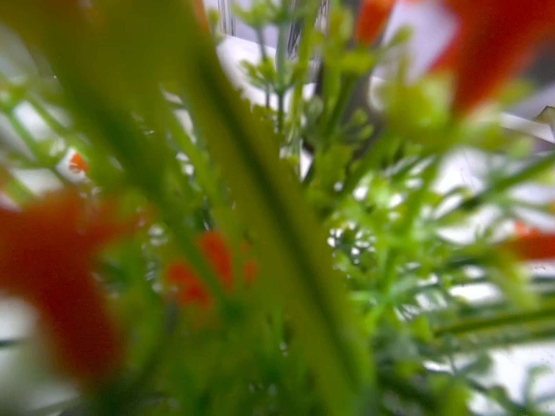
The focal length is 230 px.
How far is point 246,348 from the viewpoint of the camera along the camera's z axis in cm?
5.1

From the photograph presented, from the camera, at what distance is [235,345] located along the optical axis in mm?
51

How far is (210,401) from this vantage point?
6.0 centimetres

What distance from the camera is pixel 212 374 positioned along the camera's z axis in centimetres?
5.2

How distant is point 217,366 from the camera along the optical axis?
52mm

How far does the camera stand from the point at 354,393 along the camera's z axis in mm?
45

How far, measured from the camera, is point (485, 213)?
7.6 centimetres

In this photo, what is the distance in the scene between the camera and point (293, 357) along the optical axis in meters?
0.051
